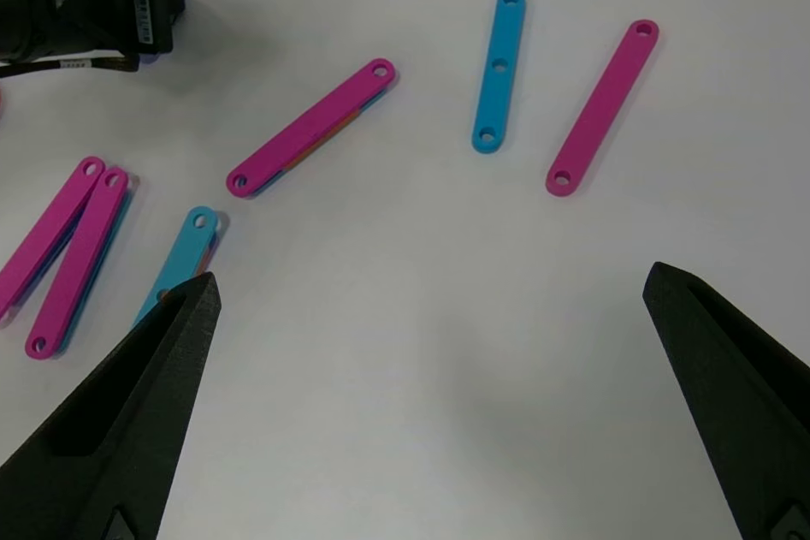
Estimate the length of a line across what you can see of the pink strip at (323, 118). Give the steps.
Actual size ~ 13.0 cm
Edges: (229, 191), (393, 65)
Size in the image = sqrt((393 - 229)**2 + (191 - 65)**2) = 207 px
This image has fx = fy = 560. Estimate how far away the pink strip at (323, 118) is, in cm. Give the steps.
Depth = focal length * actual size / size in the image = 560 * 13.0 / 207 = 35.2 cm
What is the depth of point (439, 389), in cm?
29.5
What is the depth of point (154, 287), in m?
0.33
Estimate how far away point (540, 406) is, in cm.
28.4
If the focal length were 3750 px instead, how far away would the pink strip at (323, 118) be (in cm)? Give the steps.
Depth = focal length * actual size / size in the image = 3750 * 13.0 / 207 = 235.5 cm
